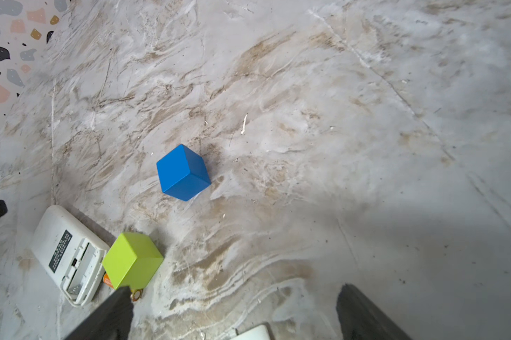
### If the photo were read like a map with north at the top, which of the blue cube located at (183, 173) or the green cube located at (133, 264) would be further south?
the green cube

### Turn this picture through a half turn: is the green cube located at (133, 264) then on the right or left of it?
right

